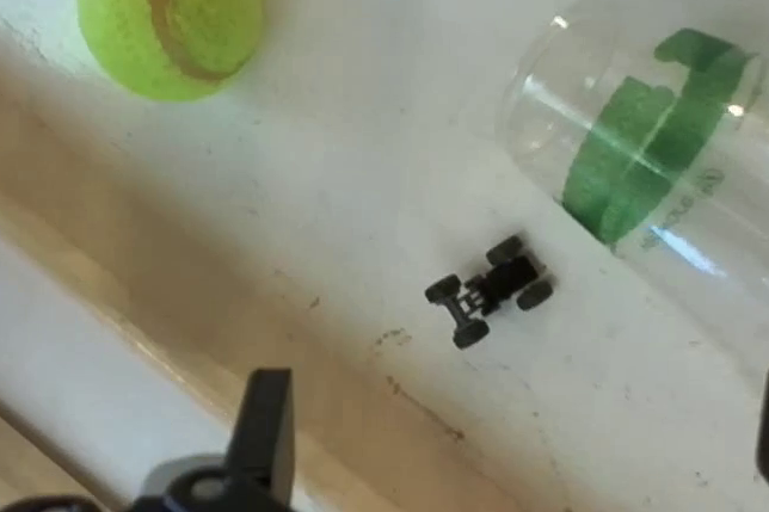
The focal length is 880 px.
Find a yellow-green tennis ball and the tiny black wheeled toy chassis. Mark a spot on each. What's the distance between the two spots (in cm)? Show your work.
Yellow-green tennis ball: at (171, 6), depth: about 27.9 cm
Tiny black wheeled toy chassis: at (492, 290), depth: about 30.3 cm
Offset in the image plane: about 13.9 cm
Depth offset = 30.3 - 27.9 = 2.4 cm
Straight-line distance = sqrt(offset in the image plane^2 + depth offset^2) = sqrt(13.9^2 + 2.4^2) = 14.1 cm
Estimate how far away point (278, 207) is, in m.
0.34
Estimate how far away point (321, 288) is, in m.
0.34
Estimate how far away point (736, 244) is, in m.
0.28
